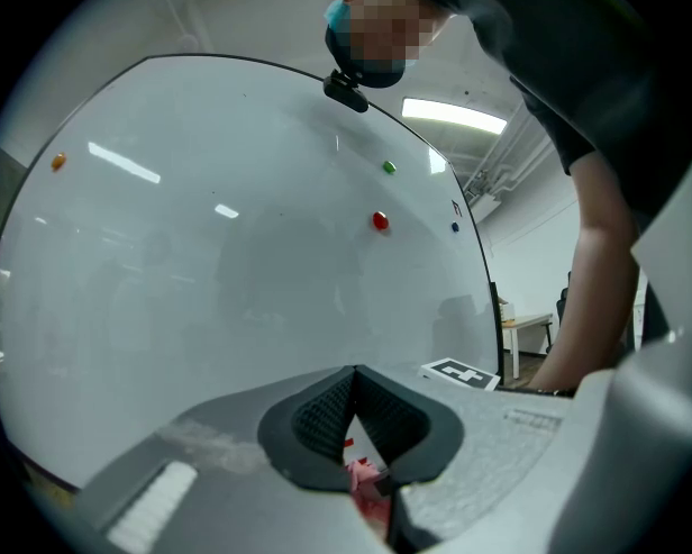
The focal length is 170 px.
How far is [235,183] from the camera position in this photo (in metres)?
0.17

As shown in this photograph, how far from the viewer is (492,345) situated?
1.368ft

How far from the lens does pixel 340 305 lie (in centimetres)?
20.1

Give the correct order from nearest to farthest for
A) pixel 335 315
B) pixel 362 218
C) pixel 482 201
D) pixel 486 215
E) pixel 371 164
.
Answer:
pixel 335 315 < pixel 362 218 < pixel 371 164 < pixel 482 201 < pixel 486 215

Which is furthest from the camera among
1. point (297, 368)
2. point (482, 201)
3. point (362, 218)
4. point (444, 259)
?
point (482, 201)

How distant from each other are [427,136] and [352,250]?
2.92 m

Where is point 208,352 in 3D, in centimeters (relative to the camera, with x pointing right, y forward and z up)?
(-12.5, 12.2, -6.8)

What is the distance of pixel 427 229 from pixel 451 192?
320mm

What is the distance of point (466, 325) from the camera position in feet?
1.14

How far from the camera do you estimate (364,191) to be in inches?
10.78

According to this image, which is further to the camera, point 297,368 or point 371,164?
point 371,164

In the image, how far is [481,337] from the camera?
38.0 centimetres

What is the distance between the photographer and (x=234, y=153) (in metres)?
0.17

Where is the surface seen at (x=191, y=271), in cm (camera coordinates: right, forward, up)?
(-14.7, 13.0, 0.5)

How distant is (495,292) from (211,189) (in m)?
0.78

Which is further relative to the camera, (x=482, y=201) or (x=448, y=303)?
(x=482, y=201)

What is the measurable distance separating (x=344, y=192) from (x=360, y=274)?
0.13 meters

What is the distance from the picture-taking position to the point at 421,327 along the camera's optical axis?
264mm

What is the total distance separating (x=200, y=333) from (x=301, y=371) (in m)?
0.10

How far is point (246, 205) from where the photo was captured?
0.17 meters

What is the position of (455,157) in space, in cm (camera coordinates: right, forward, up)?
(182.6, 218.9, 200.3)

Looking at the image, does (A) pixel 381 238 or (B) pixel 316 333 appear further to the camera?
(A) pixel 381 238

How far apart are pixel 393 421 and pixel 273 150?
0.32 m
